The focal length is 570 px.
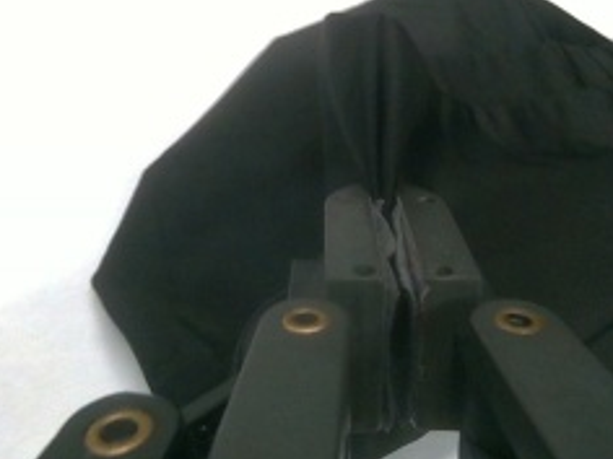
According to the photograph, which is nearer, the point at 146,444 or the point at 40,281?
the point at 146,444

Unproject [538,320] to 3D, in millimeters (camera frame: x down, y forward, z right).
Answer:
(12, 71, 30)

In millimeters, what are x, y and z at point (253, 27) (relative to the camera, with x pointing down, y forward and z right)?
(-90, 246, -23)

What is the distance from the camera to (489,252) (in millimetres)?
180

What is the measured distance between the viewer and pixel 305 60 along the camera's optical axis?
15.5cm

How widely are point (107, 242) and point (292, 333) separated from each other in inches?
4.62

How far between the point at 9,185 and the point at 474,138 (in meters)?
0.149

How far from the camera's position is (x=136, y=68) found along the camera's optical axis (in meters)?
0.215

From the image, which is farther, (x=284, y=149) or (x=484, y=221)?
(x=484, y=221)

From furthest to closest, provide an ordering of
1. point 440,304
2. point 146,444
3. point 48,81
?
point 48,81 → point 440,304 → point 146,444

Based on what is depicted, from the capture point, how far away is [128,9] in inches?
9.15

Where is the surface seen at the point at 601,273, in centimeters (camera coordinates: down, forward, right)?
(1.5, 19.5, 10.3)

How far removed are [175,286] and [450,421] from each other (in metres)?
0.099

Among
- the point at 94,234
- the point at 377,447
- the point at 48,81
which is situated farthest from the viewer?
the point at 48,81

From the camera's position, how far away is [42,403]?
143 mm

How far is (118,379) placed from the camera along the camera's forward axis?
0.147m

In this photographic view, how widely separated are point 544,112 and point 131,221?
0.492ft

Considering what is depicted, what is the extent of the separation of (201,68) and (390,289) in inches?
6.60

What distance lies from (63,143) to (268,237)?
80 mm

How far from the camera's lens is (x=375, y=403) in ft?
0.261

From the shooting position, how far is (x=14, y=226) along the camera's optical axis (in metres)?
0.167

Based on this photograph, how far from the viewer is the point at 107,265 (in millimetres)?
161
